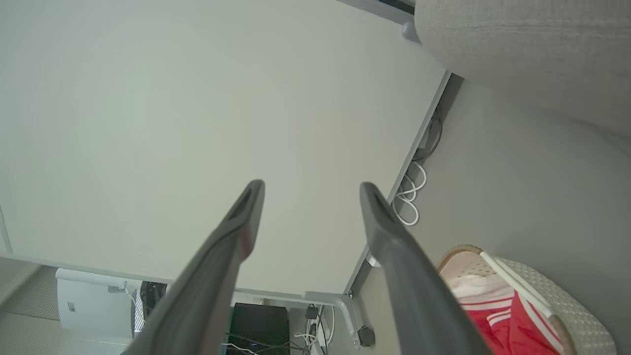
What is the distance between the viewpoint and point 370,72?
62.8 centimetres

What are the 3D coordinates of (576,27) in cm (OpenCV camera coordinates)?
(17.3, -9.8, 14.6)

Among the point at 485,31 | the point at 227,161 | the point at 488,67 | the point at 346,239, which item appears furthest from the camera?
the point at 346,239

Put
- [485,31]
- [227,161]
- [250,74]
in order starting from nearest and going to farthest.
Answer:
[485,31], [250,74], [227,161]

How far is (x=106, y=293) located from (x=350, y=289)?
3.137 ft

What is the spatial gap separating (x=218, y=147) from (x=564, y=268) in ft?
2.524

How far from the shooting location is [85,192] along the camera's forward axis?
0.663 meters

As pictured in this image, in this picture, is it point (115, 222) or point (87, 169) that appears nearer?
point (87, 169)

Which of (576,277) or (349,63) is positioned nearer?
(576,277)

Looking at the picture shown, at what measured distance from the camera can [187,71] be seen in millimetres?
572

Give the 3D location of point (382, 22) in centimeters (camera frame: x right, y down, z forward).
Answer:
(16.8, -37.4, 58.2)

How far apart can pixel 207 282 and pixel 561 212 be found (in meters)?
0.569

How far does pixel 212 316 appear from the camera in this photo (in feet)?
0.197

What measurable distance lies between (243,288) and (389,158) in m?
0.706

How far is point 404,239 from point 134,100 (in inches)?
28.37

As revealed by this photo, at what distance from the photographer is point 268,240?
0.819m

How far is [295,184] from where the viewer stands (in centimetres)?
73.9

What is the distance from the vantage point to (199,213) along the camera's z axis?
74.1cm

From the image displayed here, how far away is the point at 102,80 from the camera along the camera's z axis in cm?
55.2

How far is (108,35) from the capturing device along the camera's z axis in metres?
0.517

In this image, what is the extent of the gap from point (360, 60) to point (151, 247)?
0.848 metres

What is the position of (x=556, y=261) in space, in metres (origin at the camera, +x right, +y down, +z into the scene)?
(0.413, 0.147, 0.390)
